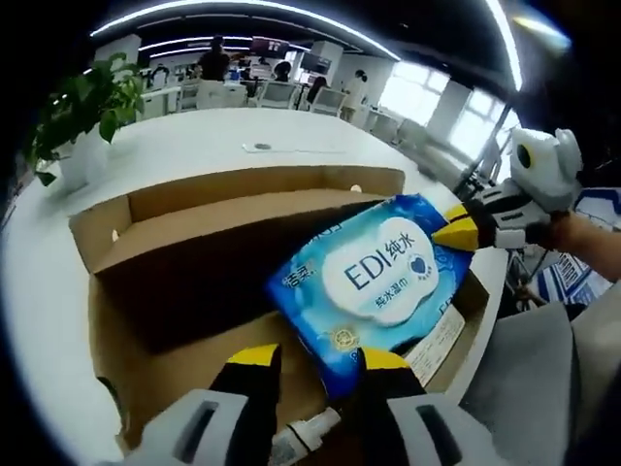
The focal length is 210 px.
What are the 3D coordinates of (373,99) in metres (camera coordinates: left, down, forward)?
(-1.276, -3.714, 3.780)

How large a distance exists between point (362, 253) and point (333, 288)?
3.7cm

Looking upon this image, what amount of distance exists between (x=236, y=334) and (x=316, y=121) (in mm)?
907

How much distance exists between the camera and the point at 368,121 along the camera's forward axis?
3.70m

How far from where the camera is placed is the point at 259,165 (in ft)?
1.18

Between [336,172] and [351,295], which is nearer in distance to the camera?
[351,295]

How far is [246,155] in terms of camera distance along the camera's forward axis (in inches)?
14.92

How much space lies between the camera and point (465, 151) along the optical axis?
116.66 inches

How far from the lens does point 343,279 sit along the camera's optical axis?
0.14 m

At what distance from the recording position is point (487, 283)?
33.7 centimetres

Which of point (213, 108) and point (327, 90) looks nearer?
point (213, 108)

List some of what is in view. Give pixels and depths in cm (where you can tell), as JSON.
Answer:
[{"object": "open brown cardboard shoe box", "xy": [184, 218]}, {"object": "white printed slip", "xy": [435, 345], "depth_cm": 12.8}, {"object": "potted plant", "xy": [82, 112]}]

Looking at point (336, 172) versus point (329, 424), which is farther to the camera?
point (336, 172)

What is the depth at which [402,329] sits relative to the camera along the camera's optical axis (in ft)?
0.42

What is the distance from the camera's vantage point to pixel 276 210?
15.7 cm

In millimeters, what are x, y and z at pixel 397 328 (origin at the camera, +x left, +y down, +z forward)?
(-54, 52, 129)

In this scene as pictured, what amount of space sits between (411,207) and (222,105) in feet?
9.46

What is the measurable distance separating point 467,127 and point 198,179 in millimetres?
4680
